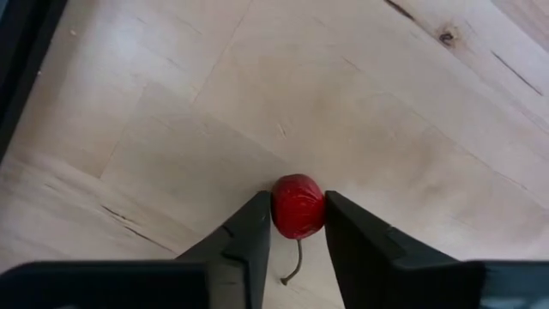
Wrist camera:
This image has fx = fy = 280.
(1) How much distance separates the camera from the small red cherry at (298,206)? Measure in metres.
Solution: That's 0.10 metres.
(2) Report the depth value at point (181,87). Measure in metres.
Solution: That's 0.10 metres.
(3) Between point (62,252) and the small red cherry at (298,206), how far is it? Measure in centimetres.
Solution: 11 centimetres
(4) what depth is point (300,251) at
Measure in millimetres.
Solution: Depth: 124 millimetres.
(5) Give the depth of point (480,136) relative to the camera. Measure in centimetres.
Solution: It's about 11 centimetres away.
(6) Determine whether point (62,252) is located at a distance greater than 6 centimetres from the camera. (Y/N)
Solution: Y
